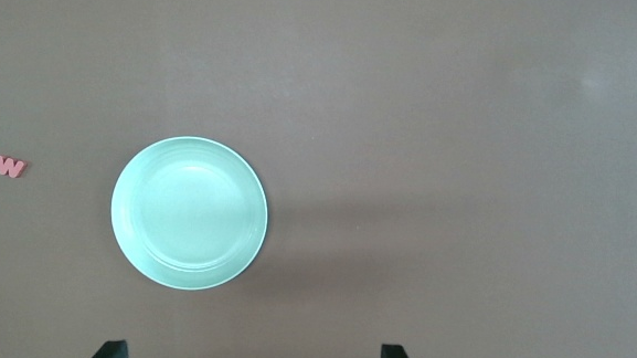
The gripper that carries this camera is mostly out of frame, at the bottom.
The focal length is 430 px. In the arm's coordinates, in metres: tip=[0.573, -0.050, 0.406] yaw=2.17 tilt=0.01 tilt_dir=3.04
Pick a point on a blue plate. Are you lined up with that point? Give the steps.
Blue plate: at (189, 200)
Going straight down, the gripper lands at: (274, 208)
Offset right in the image ~ -0.111 m
Offset up in the image ~ 0.013 m
Image right, in the arm's axes = (cos(yaw), sin(yaw)) = (cos(2.17), sin(2.17)) = (-0.564, 0.826)
Image up, in the arm's axes = (-sin(yaw), cos(yaw)) = (-0.826, -0.564)
Move = offset right * image right + offset up * image up = -0.111 * (-0.564, 0.826) + 0.013 * (-0.826, -0.564) = (0.052, -0.099) m
New position = tip + move = (0.573, -0.050) + (0.052, -0.099) = (0.625, -0.149) m
Distance to move = sqrt(0.052**2 + (-0.099)**2) = 0.112 m
Lined up (within 0.02 m)? 0.112 >= 0.02, so no
